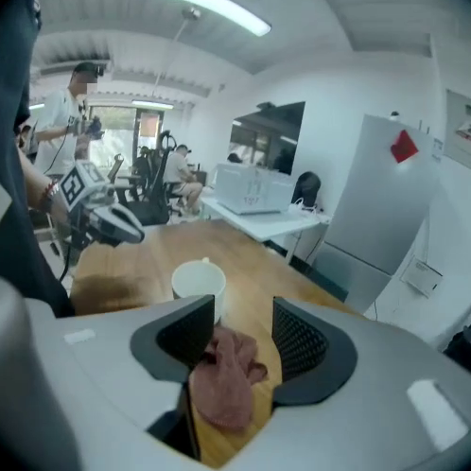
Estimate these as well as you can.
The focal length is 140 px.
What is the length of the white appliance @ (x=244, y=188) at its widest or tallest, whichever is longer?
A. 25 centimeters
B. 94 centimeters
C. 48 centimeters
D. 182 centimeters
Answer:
C
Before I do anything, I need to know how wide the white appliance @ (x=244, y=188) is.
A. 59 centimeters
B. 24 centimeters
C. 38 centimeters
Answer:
B
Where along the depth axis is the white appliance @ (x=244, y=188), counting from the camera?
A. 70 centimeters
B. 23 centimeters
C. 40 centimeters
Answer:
A
